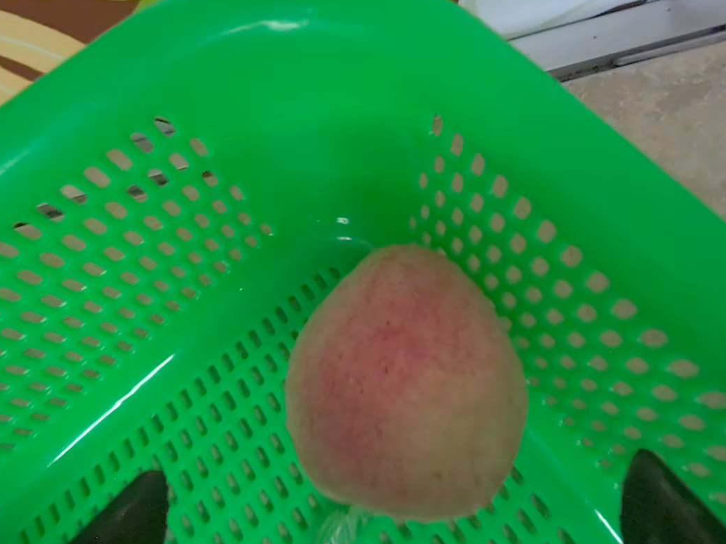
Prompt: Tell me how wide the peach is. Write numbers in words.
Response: sixty-two millimetres

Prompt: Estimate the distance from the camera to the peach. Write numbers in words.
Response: one hundred eight millimetres

